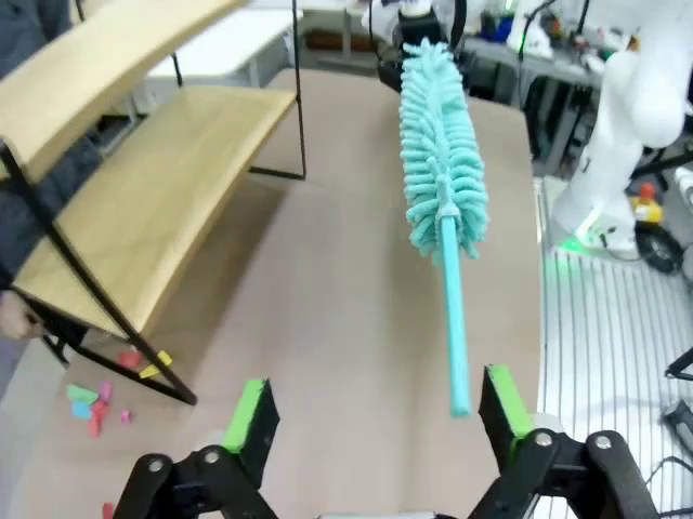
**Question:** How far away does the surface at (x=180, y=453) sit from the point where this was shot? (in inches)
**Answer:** Around 14.8 in.

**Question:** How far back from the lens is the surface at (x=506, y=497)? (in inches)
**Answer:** Around 3.0 in.

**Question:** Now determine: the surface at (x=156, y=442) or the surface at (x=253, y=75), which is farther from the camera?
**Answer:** The surface at (x=253, y=75).

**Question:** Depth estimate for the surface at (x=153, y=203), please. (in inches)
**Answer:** Around 15.0 in.

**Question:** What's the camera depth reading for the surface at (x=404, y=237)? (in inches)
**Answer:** Around 22.6 in.

